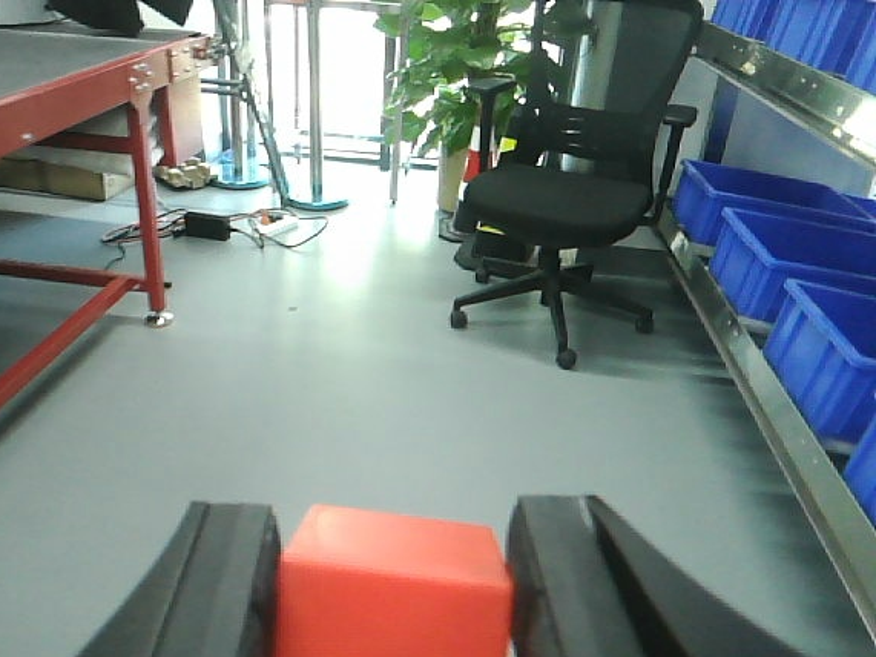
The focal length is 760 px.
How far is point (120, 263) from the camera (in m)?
2.686
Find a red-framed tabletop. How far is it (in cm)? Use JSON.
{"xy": [34, 92], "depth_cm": 153.2}
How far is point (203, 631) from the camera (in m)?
0.080
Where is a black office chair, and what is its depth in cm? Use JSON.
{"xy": [569, 201], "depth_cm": 208.4}
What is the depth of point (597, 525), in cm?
10.1
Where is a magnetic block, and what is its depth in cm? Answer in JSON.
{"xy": [388, 636], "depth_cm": 9.3}
